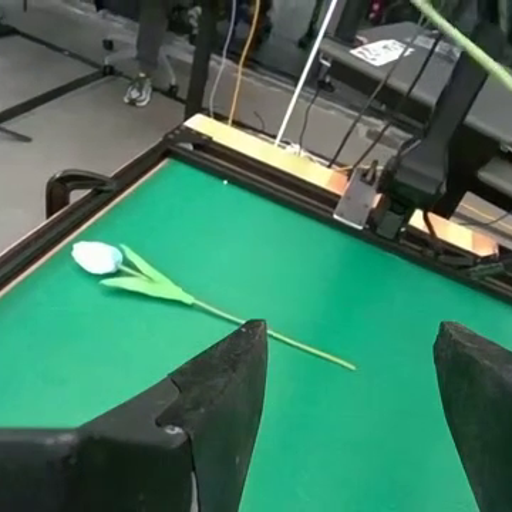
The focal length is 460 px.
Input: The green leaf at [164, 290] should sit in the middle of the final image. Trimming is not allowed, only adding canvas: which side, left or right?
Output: left
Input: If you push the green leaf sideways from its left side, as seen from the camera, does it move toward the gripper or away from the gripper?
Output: toward the gripper
